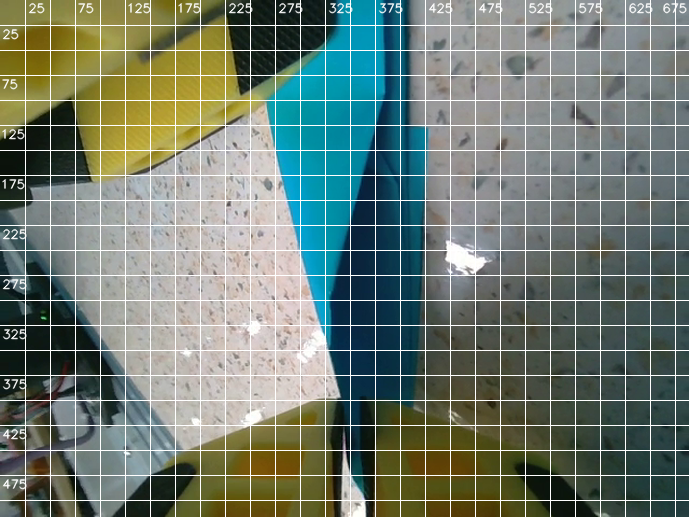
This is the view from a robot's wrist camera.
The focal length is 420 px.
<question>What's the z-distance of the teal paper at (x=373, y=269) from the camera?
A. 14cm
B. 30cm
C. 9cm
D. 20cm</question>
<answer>C. 9cm</answer>
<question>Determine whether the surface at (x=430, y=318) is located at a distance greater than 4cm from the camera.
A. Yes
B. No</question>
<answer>A. Yes</answer>
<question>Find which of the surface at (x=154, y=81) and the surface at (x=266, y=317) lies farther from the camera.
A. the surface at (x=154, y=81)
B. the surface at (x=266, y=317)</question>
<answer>B. the surface at (x=266, y=317)</answer>
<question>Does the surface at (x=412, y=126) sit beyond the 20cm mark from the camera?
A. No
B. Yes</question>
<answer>A. No</answer>
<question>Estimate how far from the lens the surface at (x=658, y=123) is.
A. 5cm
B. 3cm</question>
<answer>A. 5cm</answer>
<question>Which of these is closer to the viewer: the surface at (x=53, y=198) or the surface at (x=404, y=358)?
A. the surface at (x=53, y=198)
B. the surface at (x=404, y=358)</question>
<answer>B. the surface at (x=404, y=358)</answer>
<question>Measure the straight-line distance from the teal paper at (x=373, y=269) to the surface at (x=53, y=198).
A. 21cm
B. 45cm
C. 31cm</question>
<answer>C. 31cm</answer>
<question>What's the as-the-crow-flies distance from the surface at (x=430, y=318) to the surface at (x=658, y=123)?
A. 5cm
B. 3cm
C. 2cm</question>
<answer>A. 5cm</answer>
